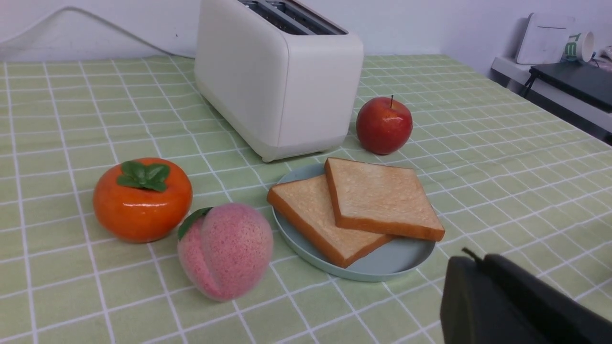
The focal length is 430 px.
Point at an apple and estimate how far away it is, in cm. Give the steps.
Pixel: (383, 125)
Edge pixels: (362, 146), (404, 104)
Size in pixels = √((404 - 362)² + (146 - 104)²) = 59 px
Real size ≈ 8.4 cm
Depth = focal length × real size / size in pixels = 430 × 8.4 / 59 = 61.2 cm
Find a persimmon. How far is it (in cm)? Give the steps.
Pixel: (143, 191)
Edge pixels: (135, 159), (151, 241)
Size in pixels = √((151 - 135)² + (241 - 159)²) = 84 px
Real size ≈ 7.8 cm
Depth = focal length × real size / size in pixels = 430 × 7.8 / 84 = 39.9 cm
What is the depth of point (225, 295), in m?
0.344
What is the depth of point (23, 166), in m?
0.455
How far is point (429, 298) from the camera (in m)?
0.419
